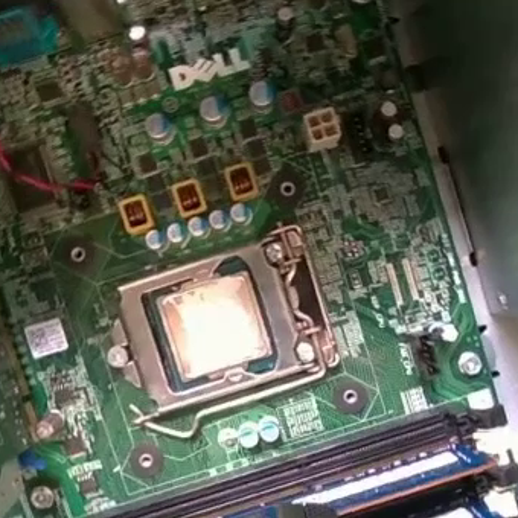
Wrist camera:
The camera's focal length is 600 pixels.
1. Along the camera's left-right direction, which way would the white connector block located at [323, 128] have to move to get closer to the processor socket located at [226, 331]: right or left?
Left
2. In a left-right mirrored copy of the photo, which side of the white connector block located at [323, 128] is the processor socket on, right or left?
Right
